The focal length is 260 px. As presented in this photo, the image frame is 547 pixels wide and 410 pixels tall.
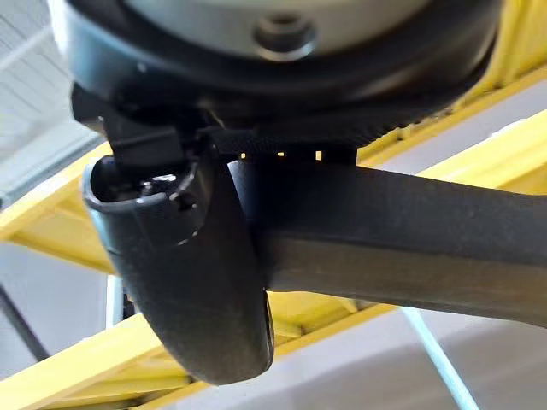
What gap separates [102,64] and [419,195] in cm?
9.6

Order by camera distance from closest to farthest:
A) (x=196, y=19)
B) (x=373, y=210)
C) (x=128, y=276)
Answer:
1. (x=196, y=19)
2. (x=128, y=276)
3. (x=373, y=210)

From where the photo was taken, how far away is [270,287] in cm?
9.0

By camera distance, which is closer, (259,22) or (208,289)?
(259,22)

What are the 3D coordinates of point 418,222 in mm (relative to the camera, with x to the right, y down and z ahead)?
(48, 2, 86)

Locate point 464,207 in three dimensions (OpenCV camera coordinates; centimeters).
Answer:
(6.6, -0.3, 9.0)

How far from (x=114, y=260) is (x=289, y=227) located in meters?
0.047

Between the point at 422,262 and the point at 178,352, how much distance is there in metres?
0.081

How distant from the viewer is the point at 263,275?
85 mm

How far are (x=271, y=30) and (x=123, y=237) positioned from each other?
5.0 cm

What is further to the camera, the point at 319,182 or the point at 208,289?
the point at 319,182

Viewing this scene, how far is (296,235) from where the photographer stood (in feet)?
0.262

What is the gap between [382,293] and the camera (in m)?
0.089

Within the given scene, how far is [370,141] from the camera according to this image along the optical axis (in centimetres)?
7.4

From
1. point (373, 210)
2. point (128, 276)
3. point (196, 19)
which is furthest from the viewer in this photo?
point (373, 210)

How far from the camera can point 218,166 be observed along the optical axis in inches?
2.50

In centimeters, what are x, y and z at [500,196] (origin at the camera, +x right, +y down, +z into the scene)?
(8.3, -0.7, 9.5)

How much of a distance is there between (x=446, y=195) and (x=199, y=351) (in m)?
0.097

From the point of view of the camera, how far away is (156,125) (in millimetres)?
56

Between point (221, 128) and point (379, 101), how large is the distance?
0.037 metres

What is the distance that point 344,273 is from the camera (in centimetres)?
8.5

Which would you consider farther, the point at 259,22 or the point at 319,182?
the point at 319,182

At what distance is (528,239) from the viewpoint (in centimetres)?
8.9
